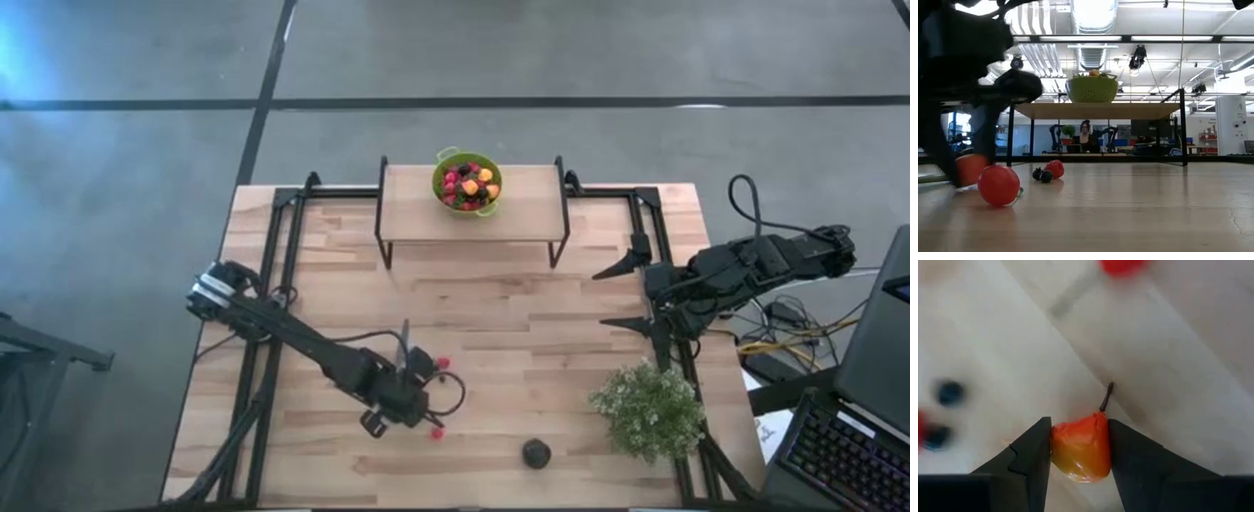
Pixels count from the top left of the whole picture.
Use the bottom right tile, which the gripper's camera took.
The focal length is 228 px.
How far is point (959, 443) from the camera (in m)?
0.13
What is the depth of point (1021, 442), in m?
0.08
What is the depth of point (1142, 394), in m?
0.10
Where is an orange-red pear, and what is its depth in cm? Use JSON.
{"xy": [1081, 448], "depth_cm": 8.7}
